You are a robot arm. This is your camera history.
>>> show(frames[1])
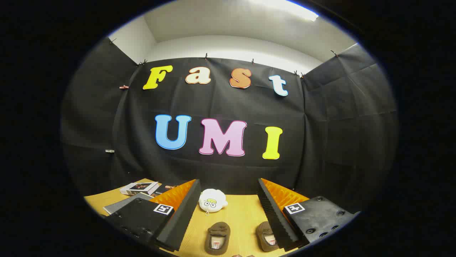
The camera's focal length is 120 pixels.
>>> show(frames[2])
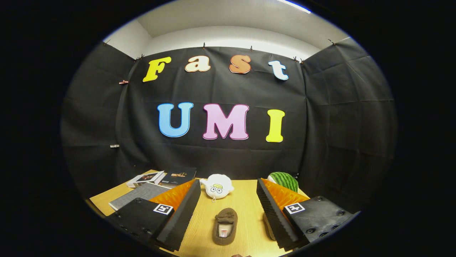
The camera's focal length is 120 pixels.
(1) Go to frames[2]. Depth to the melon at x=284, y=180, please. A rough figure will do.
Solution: Around 0.52m
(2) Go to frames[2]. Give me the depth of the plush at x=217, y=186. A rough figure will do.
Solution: Around 0.55m
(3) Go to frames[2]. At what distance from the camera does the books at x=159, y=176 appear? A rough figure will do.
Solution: Around 0.55m
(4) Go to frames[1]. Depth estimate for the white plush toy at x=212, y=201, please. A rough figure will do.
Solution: Around 0.50m
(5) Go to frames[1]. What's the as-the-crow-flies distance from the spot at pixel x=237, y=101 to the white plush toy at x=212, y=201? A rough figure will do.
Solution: Around 0.86m
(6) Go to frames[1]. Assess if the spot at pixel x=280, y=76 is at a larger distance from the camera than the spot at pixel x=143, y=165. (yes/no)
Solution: Yes
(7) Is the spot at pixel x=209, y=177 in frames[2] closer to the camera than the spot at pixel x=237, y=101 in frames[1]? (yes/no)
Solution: Yes
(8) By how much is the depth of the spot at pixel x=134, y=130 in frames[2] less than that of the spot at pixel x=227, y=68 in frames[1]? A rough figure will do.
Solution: 0.17m
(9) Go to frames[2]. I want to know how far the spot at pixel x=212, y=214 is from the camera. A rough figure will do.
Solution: Around 0.40m
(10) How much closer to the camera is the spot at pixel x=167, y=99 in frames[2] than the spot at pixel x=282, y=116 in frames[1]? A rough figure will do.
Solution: 0.14m
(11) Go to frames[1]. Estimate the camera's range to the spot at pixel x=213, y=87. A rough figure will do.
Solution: Around 0.95m
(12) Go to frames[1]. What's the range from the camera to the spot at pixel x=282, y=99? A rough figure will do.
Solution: Around 1.04m
